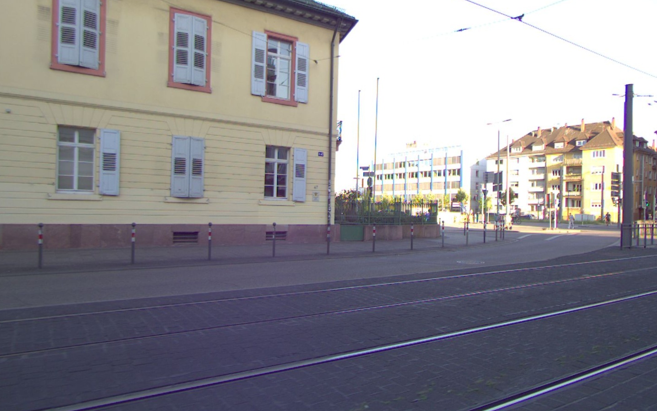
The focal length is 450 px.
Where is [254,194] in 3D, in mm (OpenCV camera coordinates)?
(-2816, -383, 17011)

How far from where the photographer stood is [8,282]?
26.8 ft

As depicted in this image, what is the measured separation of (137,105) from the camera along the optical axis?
576 inches

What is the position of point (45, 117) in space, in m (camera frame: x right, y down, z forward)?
(-8.49, -2.52, 13.27)

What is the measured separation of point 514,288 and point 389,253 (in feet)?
22.8

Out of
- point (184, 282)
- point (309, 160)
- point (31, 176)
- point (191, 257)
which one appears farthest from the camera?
point (309, 160)

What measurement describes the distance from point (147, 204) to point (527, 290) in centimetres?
1191

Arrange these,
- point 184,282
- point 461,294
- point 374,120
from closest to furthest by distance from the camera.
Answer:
point 461,294
point 184,282
point 374,120

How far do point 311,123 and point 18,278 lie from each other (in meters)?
11.9

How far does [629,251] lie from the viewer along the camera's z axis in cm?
1584

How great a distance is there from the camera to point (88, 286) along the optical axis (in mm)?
8101

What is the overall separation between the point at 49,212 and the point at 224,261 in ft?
19.4

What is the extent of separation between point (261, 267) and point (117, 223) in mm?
6466

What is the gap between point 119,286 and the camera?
8038 millimetres

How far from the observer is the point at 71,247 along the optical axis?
44.0 feet

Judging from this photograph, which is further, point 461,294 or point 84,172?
point 84,172

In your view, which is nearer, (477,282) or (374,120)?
(477,282)

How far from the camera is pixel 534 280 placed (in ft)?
29.9

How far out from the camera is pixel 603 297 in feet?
24.6

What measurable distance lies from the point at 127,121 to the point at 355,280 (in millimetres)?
10024

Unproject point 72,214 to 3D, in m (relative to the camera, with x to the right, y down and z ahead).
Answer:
(-7.93, 0.28, 13.73)

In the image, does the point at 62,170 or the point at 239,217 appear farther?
the point at 239,217

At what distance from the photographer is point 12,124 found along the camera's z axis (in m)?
12.9
